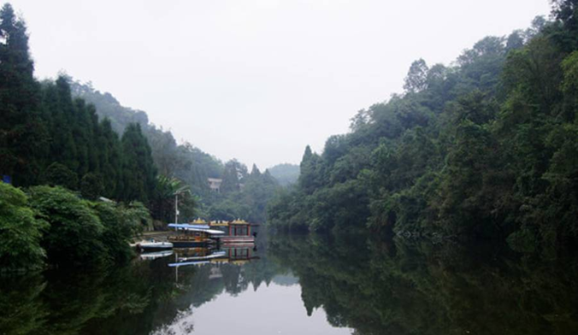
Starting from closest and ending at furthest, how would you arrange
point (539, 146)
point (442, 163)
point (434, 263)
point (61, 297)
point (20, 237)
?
point (61, 297) → point (20, 237) → point (434, 263) → point (539, 146) → point (442, 163)

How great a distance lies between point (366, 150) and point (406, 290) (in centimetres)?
6048

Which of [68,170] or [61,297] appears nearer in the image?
[61,297]

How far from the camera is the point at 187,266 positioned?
23.1 meters

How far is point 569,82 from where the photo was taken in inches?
950

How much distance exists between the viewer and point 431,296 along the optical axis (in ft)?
44.7

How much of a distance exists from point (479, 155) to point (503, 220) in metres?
4.65

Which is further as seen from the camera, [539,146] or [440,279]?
[539,146]

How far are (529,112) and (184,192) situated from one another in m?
35.6

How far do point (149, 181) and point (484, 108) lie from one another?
2840 cm

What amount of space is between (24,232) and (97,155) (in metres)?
22.3

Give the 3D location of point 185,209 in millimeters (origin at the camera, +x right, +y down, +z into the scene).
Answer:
(-10786, 4394, 56125)

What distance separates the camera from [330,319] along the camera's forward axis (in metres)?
11.4

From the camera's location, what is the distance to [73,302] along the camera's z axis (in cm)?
1223

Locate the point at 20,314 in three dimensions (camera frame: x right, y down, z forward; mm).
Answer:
(-5148, 2833, 10383)

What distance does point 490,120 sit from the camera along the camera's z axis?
3959 centimetres

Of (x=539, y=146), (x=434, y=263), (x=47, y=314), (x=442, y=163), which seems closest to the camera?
(x=47, y=314)

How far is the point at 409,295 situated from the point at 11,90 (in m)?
22.8

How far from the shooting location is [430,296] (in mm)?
13773

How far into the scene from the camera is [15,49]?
92.4 ft

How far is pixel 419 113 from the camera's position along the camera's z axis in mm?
77750

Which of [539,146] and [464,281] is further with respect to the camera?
[539,146]

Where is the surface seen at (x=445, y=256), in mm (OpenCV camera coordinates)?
(7578, 4315, 26109)
